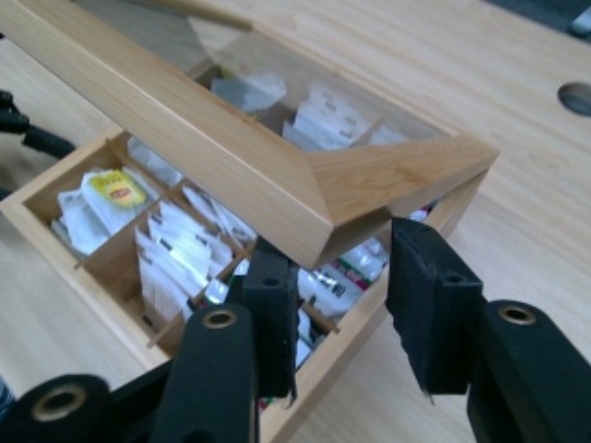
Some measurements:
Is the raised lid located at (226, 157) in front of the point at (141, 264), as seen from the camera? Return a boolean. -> True
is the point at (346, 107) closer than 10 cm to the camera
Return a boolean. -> False
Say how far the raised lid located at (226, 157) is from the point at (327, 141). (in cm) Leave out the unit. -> 20.3
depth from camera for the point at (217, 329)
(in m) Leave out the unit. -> 0.067
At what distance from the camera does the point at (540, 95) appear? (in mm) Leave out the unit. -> 390
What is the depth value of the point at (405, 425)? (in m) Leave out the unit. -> 0.253
